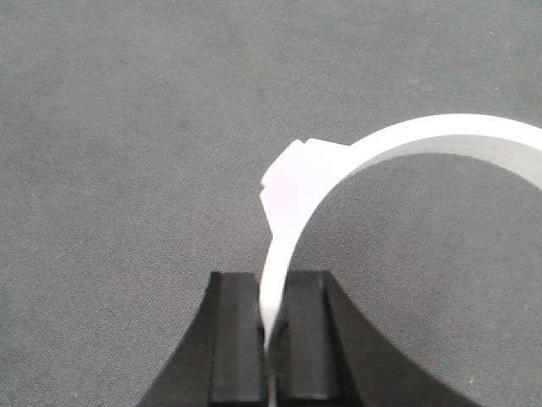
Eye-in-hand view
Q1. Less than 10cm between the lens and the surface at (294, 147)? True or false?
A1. False.

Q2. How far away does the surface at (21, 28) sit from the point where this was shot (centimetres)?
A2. 44.7

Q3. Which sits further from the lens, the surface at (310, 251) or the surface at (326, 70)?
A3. surface at (326, 70)

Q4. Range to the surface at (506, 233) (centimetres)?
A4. 36.4

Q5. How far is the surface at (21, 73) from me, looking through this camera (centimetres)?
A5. 41.7

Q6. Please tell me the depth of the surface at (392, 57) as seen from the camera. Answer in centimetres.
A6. 46.0

